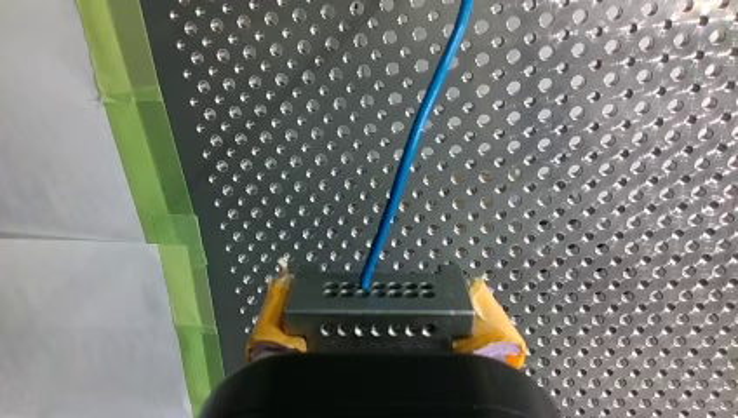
Prompt: Estimate how far from the lens the green tape @ [169, 216] is.
Response: ~43.3 cm

Prompt: Is it the case that pixel [13, 147] lies farther from the camera than pixel [620, 202]?
Response: yes

Prompt: From pixel [13, 147], how far is the green tape @ [169, 216]?
Response: ~14.3 cm

Prompt: Depth to pixel [531, 121], please.
Response: ~35.6 cm

Prompt: Pixel [171, 262] is it farther from camera than pixel [712, 60]?
Response: yes

Prompt: Give the depth of pixel [228, 237] relative to the camera.
Response: ~43.2 cm

Prompt: Under 19 cm from the camera, pixel [704, 216]?
Response: no

